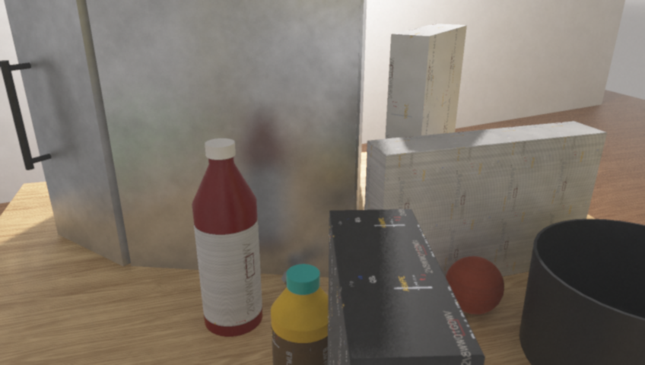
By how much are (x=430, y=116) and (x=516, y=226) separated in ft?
0.682

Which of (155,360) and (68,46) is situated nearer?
(155,360)

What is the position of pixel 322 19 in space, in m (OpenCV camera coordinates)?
(0.000, -0.179, 0.534)

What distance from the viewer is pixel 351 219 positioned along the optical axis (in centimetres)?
34.2

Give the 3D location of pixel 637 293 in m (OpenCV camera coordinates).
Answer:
(0.376, 0.132, 0.580)

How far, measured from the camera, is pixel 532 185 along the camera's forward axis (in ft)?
2.029

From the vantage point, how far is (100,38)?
1.855 ft

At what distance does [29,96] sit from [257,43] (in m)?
0.357

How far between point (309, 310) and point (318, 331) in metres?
0.020

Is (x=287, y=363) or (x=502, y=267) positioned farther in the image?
(x=502, y=267)

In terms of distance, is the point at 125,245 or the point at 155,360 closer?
the point at 155,360

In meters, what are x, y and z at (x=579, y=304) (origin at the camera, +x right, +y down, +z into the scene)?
(0.230, 0.109, 0.437)

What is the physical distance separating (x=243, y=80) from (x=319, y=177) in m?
0.147

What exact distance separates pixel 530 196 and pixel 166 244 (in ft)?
1.597

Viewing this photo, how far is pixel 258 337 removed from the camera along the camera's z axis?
55.0 cm

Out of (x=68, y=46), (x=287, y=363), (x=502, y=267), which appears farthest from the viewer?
(x=502, y=267)

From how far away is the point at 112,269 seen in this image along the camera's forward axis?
0.676 meters

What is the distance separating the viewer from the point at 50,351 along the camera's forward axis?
0.527 meters

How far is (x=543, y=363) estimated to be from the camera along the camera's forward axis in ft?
1.610

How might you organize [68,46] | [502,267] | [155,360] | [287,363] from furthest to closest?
[502,267] → [68,46] → [155,360] → [287,363]

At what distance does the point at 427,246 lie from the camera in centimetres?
30.8

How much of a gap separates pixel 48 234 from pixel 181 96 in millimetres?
372

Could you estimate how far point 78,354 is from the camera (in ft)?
1.716
